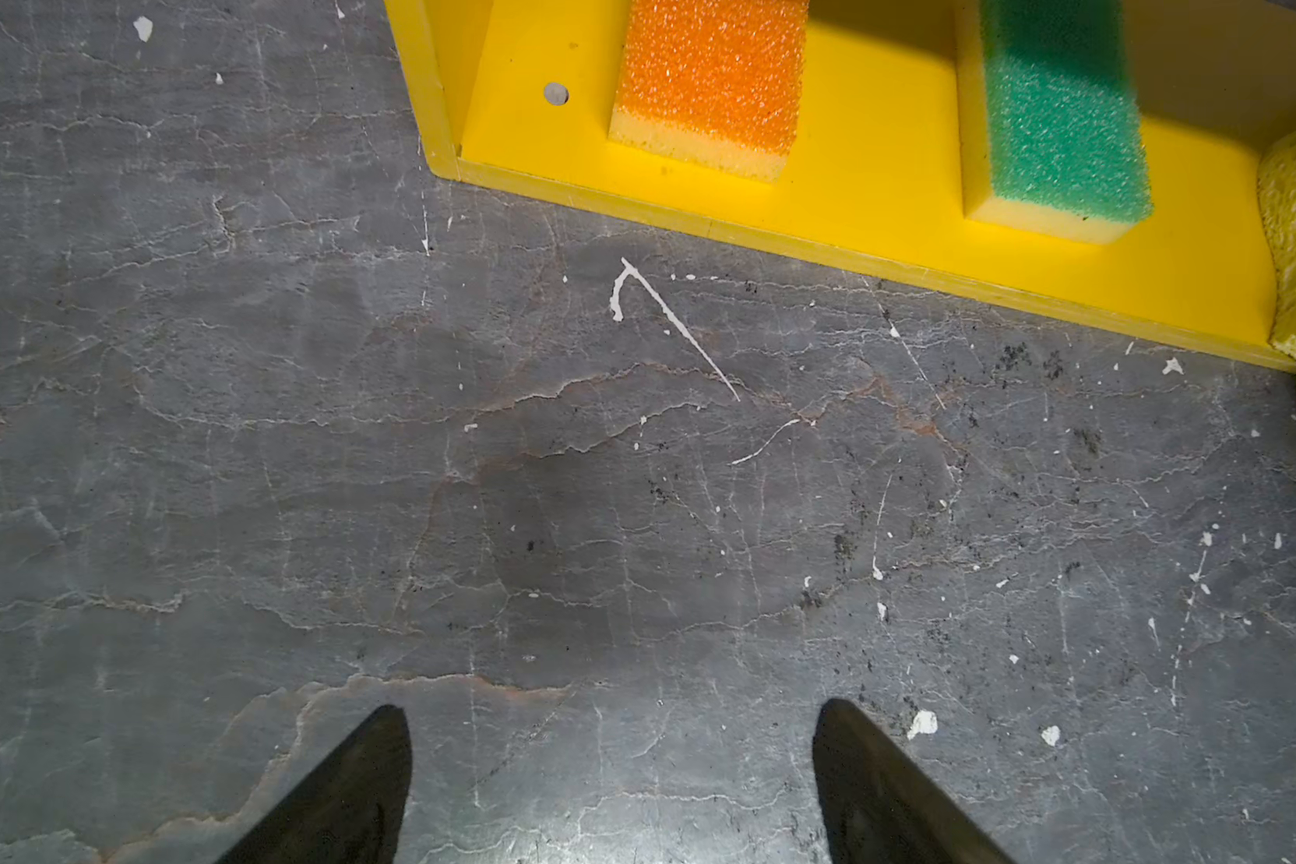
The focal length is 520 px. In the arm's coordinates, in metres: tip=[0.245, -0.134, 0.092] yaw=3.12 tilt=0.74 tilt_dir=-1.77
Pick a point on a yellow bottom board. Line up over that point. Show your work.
Yellow bottom board: at (861, 209)
Spot straight below the gripper: (570, 678)
Offset right in the image ≈ 0.115 m
Offset up in the image ≈ 0.168 m
Image right, in the arm's axes = (cos(yaw), sin(yaw)) = (cos(3.12), sin(3.12)) = (-1.000, 0.022)
Image up, in the arm's axes = (-sin(yaw), cos(yaw)) = (-0.022, -1.000)
Move = offset right * image right + offset up * image up = 0.115 * (-1.000, 0.022) + 0.168 * (-0.022, -1.000) = (-0.119, -0.165) m
New position = tip + move = (0.245, -0.134) + (-0.119, -0.165) = (0.126, -0.299) m
Length of the move = sqrt((-0.119)^2 + (-0.165)^2) = 0.203 m
Lined up already (within 0.02 m)? 0.203 >= 0.02, so no
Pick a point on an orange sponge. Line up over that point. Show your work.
Orange sponge: at (711, 66)
Spot straight below the gripper: (570, 678)
Offset right in the image ≈ 0.047 m
Offset up in the image ≈ 0.204 m
Image right, in the arm's axes = (cos(yaw), sin(yaw)) = (cos(3.12), sin(3.12)) = (-1.000, 0.022)
Image up, in the arm's axes = (-sin(yaw), cos(yaw)) = (-0.022, -1.000)
Move = offset right * image right + offset up * image up = 0.047 * (-1.000, 0.022) + 0.204 * (-0.022, -1.000) = (-0.051, -0.203) m
New position = tip + move = (0.245, -0.134) + (-0.051, -0.203) = (0.194, -0.337) m
Length of the move = sqrt((-0.051)^2 + (-0.203)^2) = 0.209 m
Lined up already (within 0.02 m)? 0.209 >= 0.02, so no
